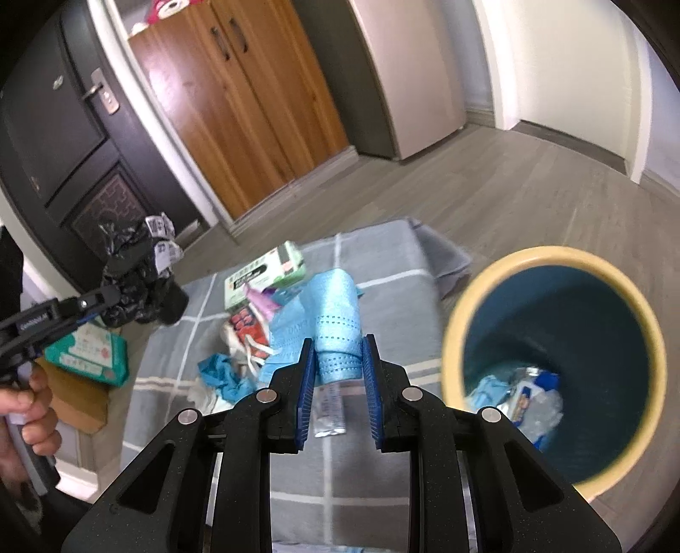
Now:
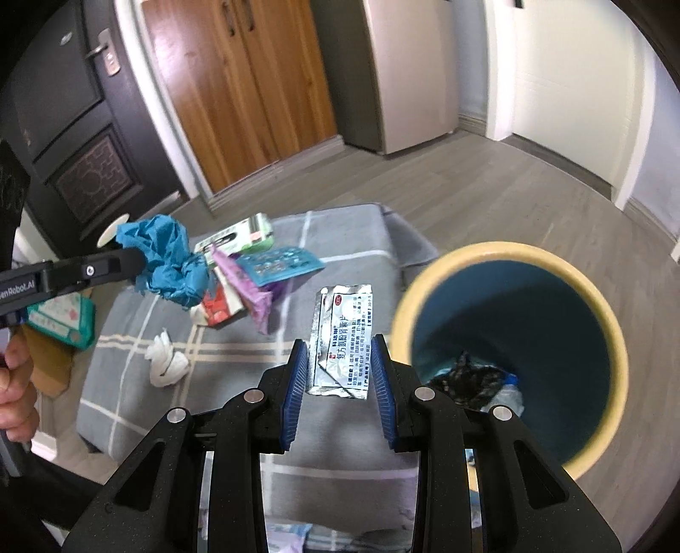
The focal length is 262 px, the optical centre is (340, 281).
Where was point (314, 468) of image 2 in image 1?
[374, 497]
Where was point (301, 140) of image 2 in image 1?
[314, 156]
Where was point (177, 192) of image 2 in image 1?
[196, 222]
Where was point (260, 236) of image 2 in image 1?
[291, 266]
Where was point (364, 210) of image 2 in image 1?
[394, 228]
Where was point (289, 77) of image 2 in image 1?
[292, 94]
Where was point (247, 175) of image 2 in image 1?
[265, 197]
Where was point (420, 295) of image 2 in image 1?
[466, 316]
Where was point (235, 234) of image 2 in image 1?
[265, 266]
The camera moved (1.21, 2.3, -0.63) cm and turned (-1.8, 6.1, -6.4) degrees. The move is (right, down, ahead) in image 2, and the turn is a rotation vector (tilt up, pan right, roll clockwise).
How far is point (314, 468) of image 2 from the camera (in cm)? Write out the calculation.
In image 1: (374, 497)
Lens distortion: too large to triangulate
Depth ≈ 17.7 cm
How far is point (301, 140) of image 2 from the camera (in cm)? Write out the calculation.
In image 1: (314, 156)
Lens distortion: too large to triangulate
Depth ≈ 94.2 cm
